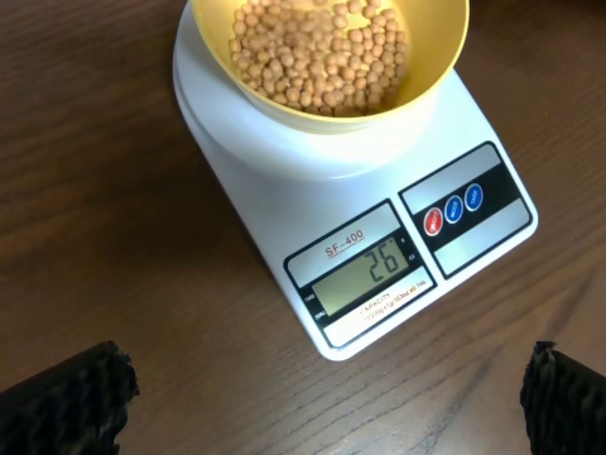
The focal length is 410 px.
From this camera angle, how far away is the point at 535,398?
8.8 centimetres

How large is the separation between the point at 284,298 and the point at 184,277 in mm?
56

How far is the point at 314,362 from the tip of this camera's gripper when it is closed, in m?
0.137

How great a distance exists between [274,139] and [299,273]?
0.070 metres

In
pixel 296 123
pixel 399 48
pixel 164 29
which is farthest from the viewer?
pixel 164 29

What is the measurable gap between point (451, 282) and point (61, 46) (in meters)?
0.263

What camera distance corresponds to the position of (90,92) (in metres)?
0.245

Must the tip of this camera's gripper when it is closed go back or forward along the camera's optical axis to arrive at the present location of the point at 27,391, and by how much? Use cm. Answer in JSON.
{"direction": "back", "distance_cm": 2.5}

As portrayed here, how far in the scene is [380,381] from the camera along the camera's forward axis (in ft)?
0.741

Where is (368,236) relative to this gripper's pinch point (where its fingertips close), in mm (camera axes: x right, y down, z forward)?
(29, -29, 123)

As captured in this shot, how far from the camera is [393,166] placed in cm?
22.3

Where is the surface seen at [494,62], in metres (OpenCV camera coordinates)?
(0.129, -0.111, 0.267)

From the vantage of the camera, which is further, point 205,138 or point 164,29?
point 164,29

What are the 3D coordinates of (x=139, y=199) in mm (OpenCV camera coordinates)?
(-91, -16, 235)

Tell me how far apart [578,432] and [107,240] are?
8.84 inches

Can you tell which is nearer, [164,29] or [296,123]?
[296,123]

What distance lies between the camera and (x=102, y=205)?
23.3 cm

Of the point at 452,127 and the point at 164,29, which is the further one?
the point at 164,29

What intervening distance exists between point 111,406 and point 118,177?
0.171 metres

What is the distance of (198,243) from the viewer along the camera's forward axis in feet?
0.764

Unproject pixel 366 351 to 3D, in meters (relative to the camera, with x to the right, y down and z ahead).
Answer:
(0.036, 0.070, 0.228)

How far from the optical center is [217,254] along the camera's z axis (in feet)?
0.762

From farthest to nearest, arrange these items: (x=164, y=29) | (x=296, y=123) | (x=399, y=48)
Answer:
(x=164, y=29) > (x=399, y=48) > (x=296, y=123)

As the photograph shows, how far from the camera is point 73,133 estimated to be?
0.786 feet

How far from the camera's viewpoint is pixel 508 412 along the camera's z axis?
22.7 cm

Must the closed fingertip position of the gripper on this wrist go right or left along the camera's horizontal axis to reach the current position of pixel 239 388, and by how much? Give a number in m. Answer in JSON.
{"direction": "left", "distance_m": 0.040}

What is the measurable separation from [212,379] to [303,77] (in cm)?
16.2
